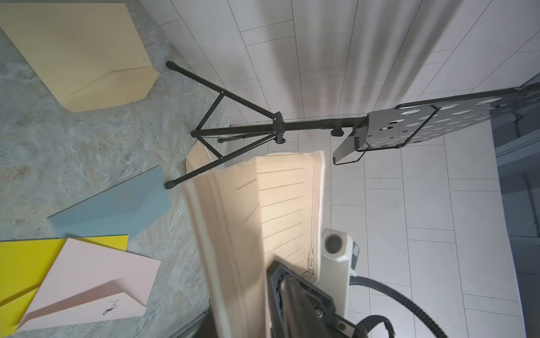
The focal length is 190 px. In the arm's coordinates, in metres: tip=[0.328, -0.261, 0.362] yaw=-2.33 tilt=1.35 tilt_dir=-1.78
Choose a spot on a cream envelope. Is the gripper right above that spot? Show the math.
Cream envelope: pixel (79, 56)
Where the gripper would land: left of the image
Gap right in the image ≈ 0.110 m
Gap up in the image ≈ 0.250 m
Image right, in the arm's axes = (cos(yaw), sin(yaw)) = (cos(-2.33), sin(-2.33)) = (-0.688, -0.725)
Image up, in the arm's axes = (-sin(yaw), cos(yaw)) = (0.725, -0.688)
Move = gap right × image right + gap up × image up = 0.110 × (-0.688, -0.725) + 0.250 × (0.725, -0.688) = (0.106, -0.252) m
Target = tip + move = (0.328, -0.261) + (0.106, -0.252) = (0.434, -0.513) m
Length of the move = √(0.106² + (-0.252)²) = 0.273 m
Lined up (within 0.02 m)? 0.273 ≥ 0.02, so no
